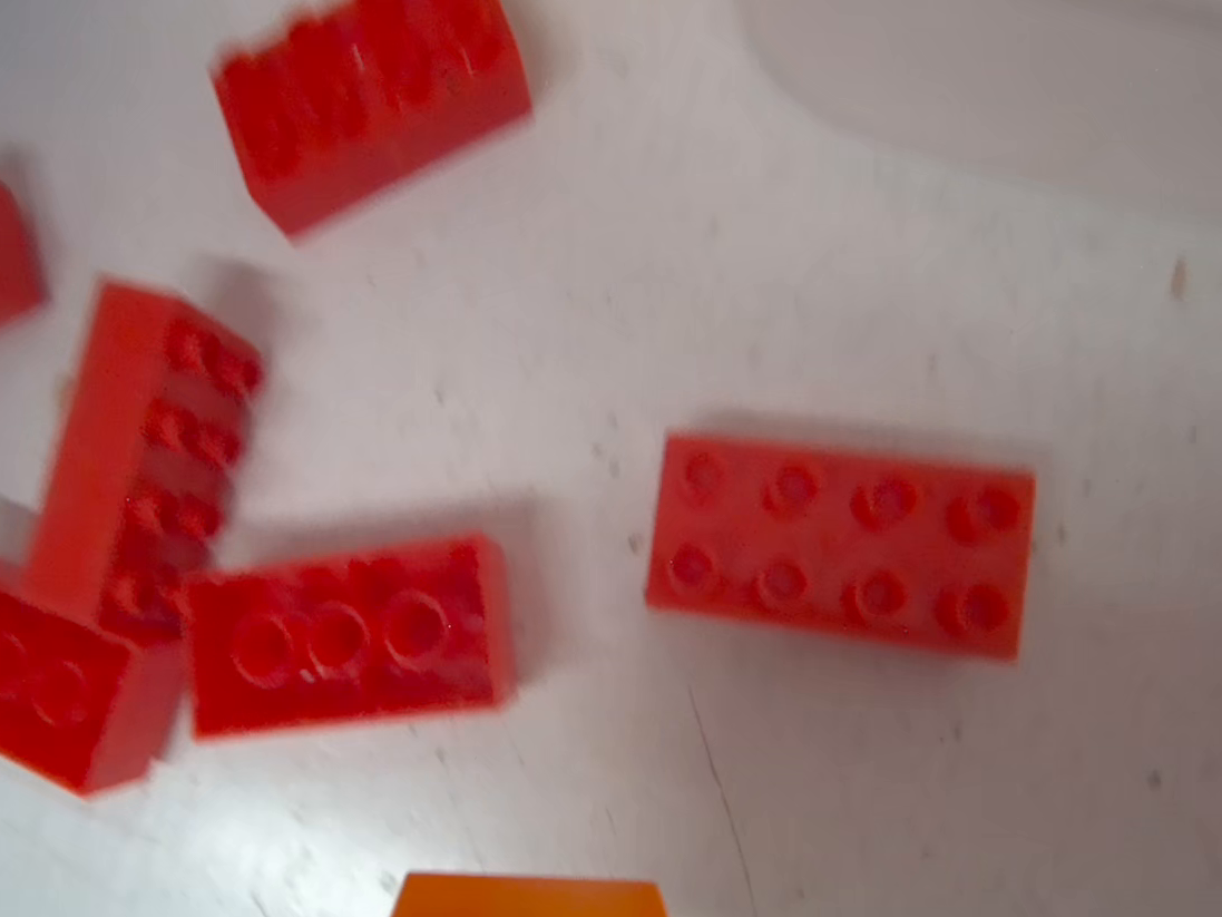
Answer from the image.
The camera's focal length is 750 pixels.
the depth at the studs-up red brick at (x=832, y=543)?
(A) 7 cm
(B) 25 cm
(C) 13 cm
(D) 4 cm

(C) 13 cm

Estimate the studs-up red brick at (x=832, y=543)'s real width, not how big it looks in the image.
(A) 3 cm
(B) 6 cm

(A) 3 cm

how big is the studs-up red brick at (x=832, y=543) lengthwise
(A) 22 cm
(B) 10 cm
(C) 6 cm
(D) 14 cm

(C) 6 cm

